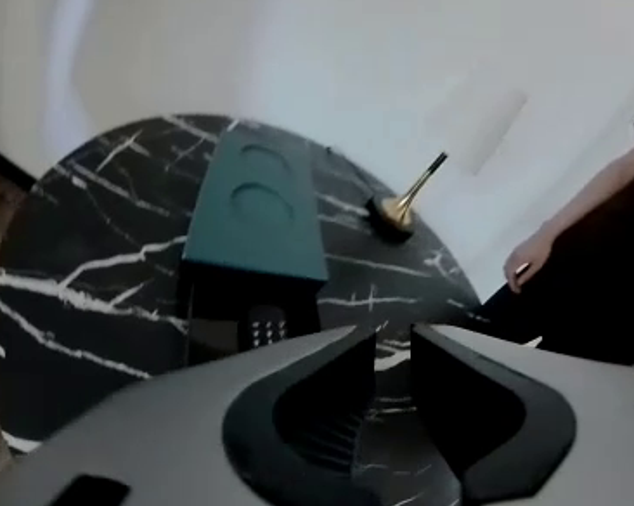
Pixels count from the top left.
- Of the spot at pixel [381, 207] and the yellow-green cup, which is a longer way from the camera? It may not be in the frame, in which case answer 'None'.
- None
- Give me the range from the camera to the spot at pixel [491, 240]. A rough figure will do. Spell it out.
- eighty-seven centimetres
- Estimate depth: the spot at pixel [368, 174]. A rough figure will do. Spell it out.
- sixty-eight centimetres
